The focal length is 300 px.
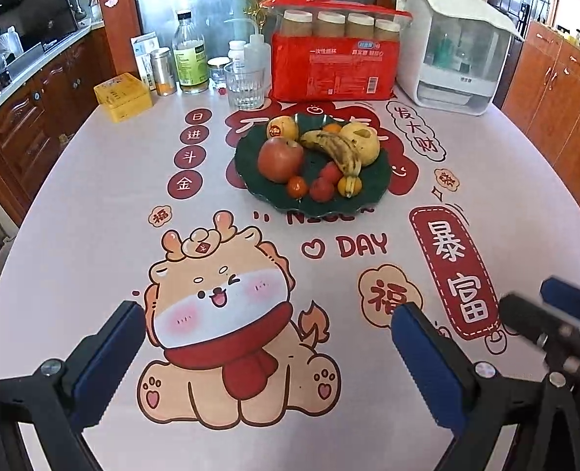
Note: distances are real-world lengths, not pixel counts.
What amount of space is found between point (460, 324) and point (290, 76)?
518 millimetres

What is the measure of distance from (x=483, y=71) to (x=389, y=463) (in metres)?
0.77

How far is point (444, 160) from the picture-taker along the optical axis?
1.655ft

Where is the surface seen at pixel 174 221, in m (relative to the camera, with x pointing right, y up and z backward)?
(-0.157, 0.019, -0.388)

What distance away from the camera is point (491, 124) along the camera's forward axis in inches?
24.42

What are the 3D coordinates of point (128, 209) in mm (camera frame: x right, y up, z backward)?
(-237, 36, -396)

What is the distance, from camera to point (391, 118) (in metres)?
0.58

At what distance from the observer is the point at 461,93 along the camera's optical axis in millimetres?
584

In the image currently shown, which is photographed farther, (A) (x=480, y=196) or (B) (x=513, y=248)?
(A) (x=480, y=196)

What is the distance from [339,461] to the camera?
226 mm

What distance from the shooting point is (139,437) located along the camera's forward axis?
0.731 feet

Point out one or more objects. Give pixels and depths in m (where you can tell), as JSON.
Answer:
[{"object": "glass", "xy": [245, 84]}, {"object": "dark green plate", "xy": [267, 196], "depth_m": 0.391}, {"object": "yellow pear", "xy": [359, 140], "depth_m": 0.420}, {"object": "white dispenser box", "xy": [457, 51], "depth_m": 0.509}, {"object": "stickered yellow-red fruit", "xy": [282, 127], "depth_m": 0.441}, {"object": "red apple", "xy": [281, 159], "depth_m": 0.394}]

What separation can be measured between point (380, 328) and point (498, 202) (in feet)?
1.13

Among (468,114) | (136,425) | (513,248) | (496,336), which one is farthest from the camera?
(468,114)

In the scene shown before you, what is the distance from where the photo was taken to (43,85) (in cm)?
103.9

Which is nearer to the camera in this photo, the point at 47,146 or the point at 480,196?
the point at 480,196

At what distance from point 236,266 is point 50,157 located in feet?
4.98

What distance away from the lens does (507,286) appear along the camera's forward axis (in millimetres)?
345
